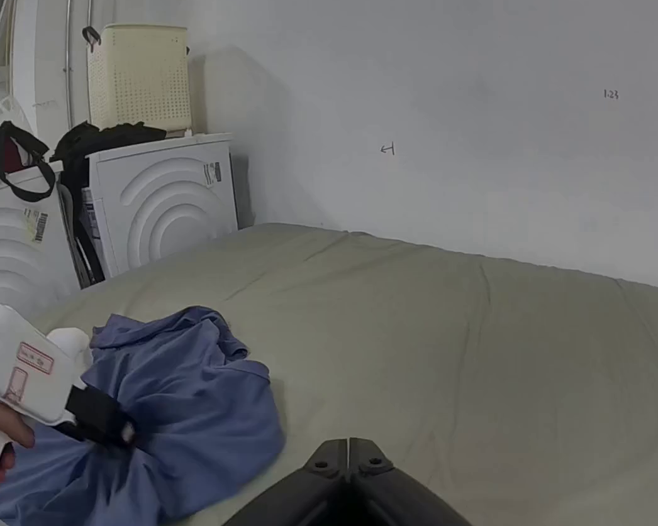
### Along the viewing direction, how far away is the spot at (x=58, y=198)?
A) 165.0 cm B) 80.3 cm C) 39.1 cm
B

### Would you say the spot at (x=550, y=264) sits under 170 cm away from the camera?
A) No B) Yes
B

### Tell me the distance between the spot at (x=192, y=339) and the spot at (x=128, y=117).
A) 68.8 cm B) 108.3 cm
B

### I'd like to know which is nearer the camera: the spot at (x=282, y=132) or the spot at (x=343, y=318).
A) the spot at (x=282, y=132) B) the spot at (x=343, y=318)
B

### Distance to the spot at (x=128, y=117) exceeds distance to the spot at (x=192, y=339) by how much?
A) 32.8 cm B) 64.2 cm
B

